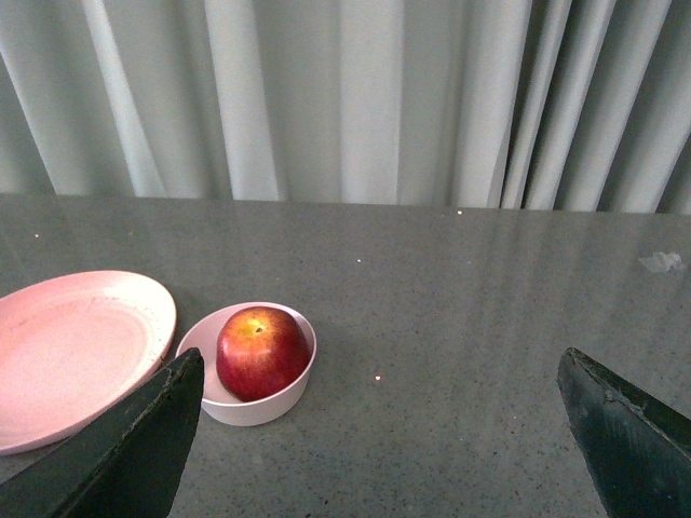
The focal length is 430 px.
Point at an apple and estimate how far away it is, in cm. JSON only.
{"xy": [262, 350], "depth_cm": 34.1}
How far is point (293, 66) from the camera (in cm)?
62.3
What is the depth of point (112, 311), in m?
0.48
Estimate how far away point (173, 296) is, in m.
0.51
